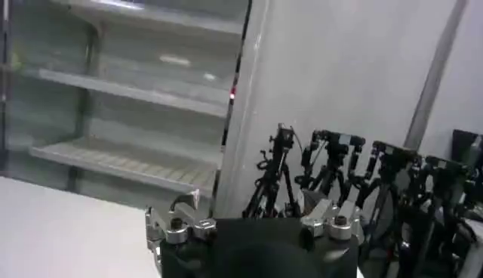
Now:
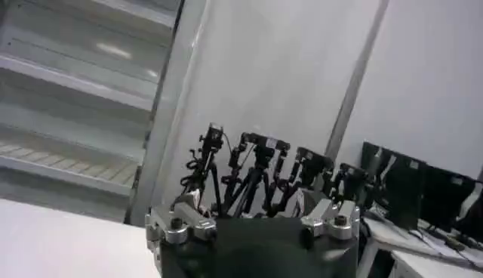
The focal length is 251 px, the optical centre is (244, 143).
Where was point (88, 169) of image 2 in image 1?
[172, 174]
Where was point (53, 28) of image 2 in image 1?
[135, 51]
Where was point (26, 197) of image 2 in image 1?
[125, 199]
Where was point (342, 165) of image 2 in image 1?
[428, 158]
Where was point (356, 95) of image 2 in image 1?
[441, 77]
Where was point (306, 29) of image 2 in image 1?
[375, 12]
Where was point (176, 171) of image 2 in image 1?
[250, 173]
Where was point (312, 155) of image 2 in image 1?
[393, 150]
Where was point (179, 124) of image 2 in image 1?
[247, 126]
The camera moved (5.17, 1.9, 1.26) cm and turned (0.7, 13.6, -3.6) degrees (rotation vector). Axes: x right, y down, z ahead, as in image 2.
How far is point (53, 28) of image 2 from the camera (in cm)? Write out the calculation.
Match in image 1: (135, 51)
Lens distortion: small
Without the rotation = (135, 51) rotated by (-0.7, -13.6, 3.6) degrees = (62, 32)
Disparity in x = 62 - 53 = 9 px, too small to triangulate
Estimated depth: about 126.6 cm
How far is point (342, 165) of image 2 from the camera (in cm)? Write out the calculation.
Match in image 1: (428, 158)
Lens distortion: small
Without the rotation = (428, 158) rotated by (-0.7, -13.6, 3.6) degrees = (348, 167)
Disparity in x = 348 - 342 = 6 px, too small to triangulate
Estimated depth: about 142.7 cm
